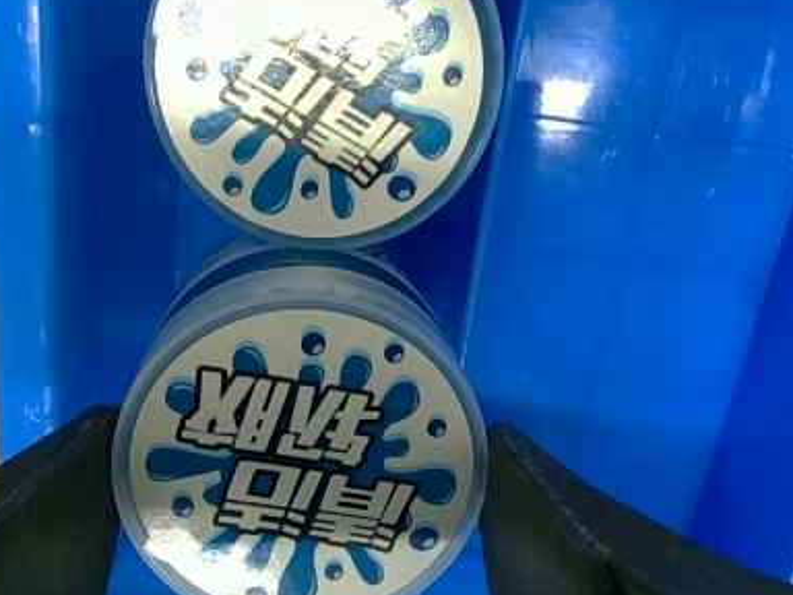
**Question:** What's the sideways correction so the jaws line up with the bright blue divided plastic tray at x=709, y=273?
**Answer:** 10.6cm to the right.

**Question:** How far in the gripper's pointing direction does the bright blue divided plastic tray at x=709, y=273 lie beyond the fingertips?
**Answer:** 7.1cm.

